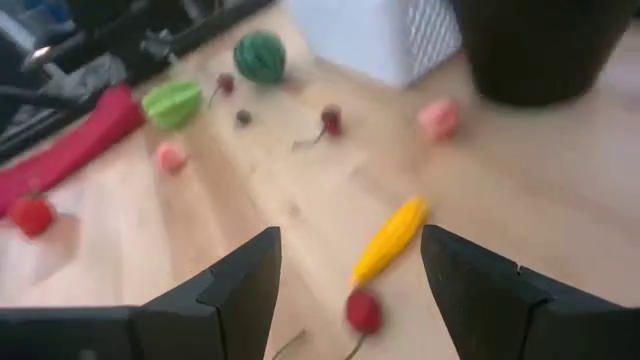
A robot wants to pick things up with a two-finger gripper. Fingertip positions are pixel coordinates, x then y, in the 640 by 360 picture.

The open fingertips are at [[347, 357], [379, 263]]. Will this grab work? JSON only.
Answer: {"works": false, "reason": "blocked"}

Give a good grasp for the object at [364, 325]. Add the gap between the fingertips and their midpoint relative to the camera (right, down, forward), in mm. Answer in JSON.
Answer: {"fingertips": [[333, 337], [395, 290]], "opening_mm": 41, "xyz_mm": [23, 70, 172]}

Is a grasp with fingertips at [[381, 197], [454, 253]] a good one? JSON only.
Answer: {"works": true}

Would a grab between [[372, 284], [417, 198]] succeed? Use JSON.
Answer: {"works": false, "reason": "slips"}

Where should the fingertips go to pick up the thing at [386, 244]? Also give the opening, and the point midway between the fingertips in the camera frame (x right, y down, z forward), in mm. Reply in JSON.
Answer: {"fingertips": [[370, 226], [417, 260]], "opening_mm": 38, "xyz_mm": [42, 36, 194]}

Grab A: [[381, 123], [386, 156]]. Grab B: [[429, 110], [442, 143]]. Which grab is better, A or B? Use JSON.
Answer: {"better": "B", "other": "misses"}

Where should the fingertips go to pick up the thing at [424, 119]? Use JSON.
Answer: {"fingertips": [[425, 105], [438, 151]]}

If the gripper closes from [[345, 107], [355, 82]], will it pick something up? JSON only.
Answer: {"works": false, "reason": "misses"}

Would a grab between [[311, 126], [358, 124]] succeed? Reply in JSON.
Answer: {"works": true}

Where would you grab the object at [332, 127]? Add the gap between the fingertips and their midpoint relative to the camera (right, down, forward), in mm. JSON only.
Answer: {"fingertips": [[313, 134], [353, 117]], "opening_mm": 39, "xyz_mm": [10, -50, 291]}

